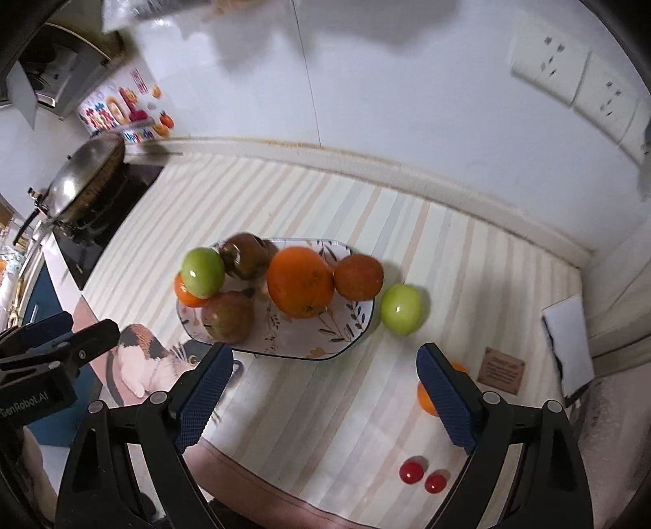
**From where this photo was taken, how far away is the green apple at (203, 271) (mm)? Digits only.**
262

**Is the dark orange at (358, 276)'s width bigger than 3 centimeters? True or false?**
True

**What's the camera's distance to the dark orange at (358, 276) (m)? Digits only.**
0.262

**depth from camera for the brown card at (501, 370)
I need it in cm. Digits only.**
25.5

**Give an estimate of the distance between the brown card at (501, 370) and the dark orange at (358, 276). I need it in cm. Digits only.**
23.2

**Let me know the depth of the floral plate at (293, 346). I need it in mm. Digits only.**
291

